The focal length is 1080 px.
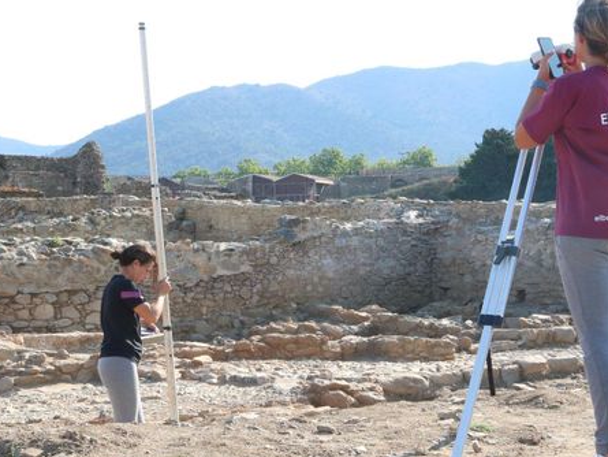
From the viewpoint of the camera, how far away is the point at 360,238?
57.0 feet

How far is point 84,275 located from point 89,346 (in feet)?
4.31

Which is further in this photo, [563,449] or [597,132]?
[563,449]

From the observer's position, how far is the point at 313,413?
7.54 metres

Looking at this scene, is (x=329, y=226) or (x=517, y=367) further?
(x=329, y=226)

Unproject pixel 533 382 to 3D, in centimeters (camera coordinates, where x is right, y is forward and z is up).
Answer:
(201, 949, -135)

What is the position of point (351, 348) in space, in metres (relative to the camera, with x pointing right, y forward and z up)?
(0.54, 12.18, -1.35)

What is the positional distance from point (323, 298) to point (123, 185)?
2067cm

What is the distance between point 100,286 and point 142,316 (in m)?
6.34

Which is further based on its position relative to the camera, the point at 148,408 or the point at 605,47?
the point at 148,408

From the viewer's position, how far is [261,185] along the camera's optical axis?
163 ft

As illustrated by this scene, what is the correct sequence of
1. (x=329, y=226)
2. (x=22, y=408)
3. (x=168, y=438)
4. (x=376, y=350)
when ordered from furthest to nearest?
1. (x=329, y=226)
2. (x=376, y=350)
3. (x=22, y=408)
4. (x=168, y=438)

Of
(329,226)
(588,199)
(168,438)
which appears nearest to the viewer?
(588,199)

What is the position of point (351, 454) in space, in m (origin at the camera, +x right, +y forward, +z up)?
(0.25, 5.74, -1.21)

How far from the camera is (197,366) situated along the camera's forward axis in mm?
11186

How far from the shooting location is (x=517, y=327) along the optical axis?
13.9 metres

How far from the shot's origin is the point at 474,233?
18049 mm

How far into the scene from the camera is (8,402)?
8.99 meters

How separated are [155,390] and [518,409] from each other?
3.50 meters

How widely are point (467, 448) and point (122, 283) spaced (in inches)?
97.5

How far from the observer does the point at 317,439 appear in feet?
20.1

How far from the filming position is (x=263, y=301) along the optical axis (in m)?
15.7

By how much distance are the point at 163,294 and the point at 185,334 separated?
759 centimetres
